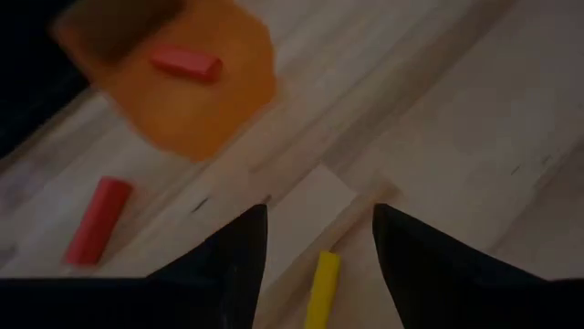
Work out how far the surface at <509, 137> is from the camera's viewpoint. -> 9.0 in.
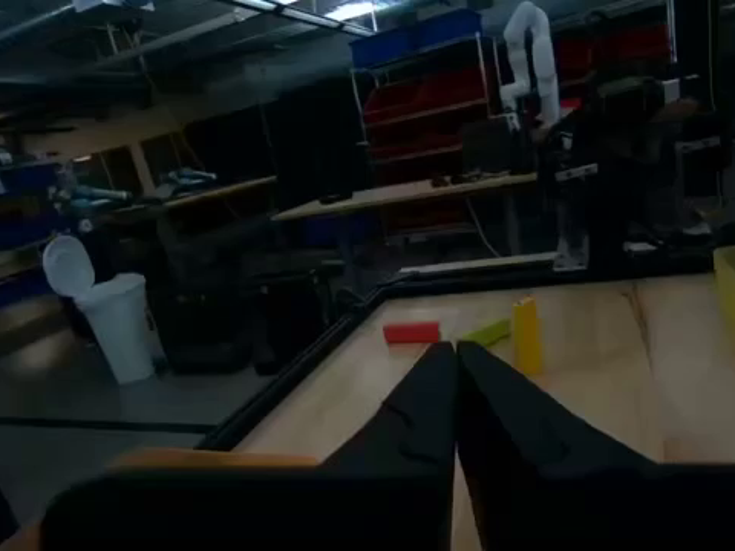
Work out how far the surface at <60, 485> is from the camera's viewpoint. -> 86.4 in.
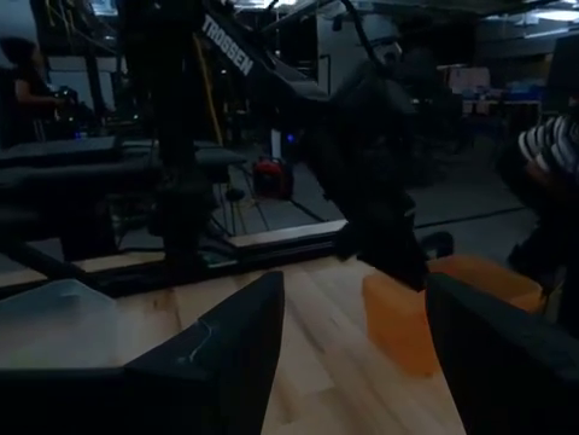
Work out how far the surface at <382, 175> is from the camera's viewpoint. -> 15.7 in.
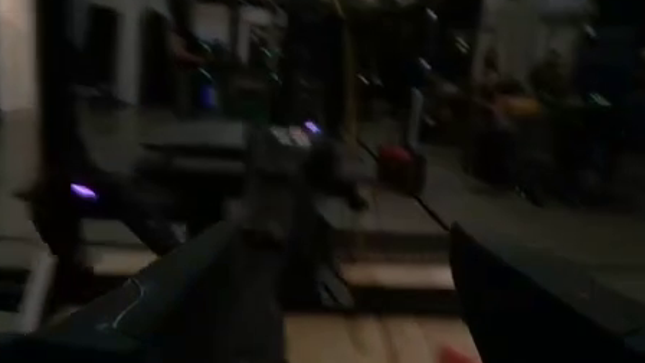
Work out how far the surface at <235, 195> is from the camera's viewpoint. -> 39.0 in.
